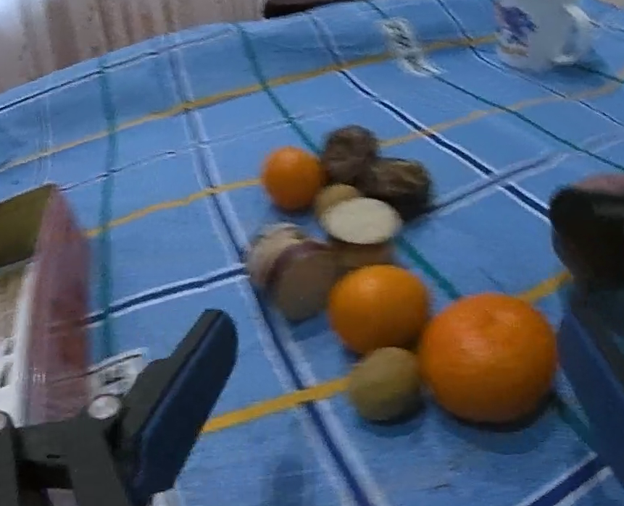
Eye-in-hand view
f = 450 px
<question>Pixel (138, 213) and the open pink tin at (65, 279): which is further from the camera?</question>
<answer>pixel (138, 213)</answer>
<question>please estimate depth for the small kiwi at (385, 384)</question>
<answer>14.1 centimetres</answer>
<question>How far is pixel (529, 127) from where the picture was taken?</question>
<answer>28.7 centimetres</answer>
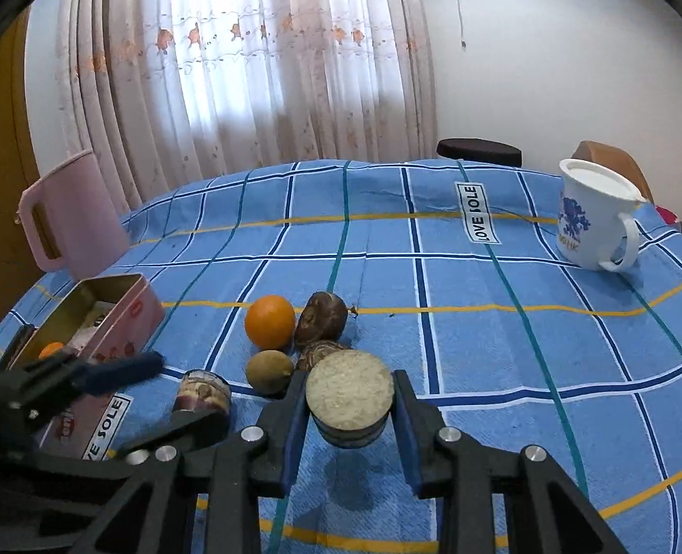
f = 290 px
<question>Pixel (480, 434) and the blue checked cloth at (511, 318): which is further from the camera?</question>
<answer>the blue checked cloth at (511, 318)</answer>
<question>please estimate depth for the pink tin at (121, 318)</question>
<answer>19.4 centimetres</answer>
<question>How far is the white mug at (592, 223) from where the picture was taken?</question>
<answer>20.0 centimetres</answer>
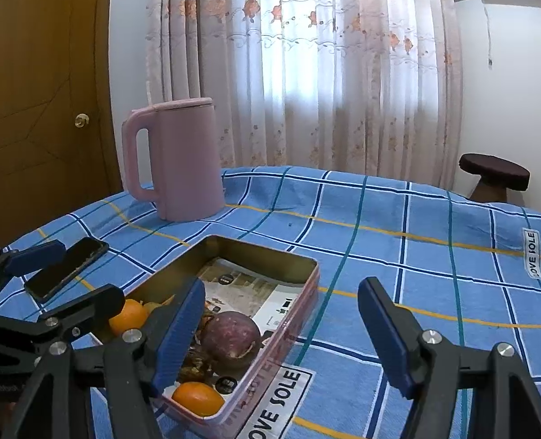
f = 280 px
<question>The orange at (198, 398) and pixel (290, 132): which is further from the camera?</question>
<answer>pixel (290, 132)</answer>
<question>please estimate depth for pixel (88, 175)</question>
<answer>94.8 centimetres</answer>
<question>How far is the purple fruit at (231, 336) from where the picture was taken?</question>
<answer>19.9 centimetres</answer>
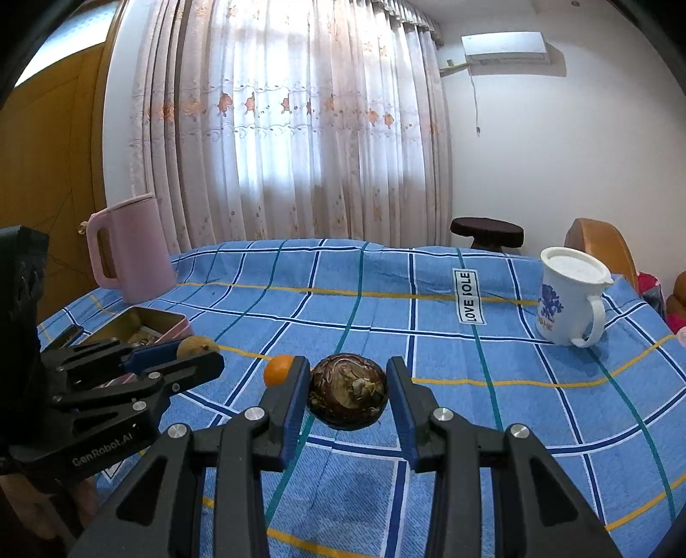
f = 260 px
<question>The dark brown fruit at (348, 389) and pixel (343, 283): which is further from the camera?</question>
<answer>pixel (343, 283)</answer>
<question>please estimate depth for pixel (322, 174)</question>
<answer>137.6 centimetres</answer>
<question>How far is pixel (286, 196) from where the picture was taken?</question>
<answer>127.0 centimetres</answer>
